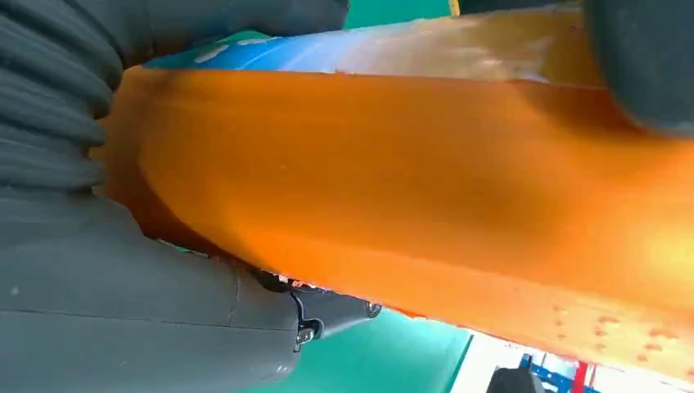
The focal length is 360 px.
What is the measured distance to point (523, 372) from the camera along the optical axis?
2.755 feet

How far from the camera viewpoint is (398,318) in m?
0.469
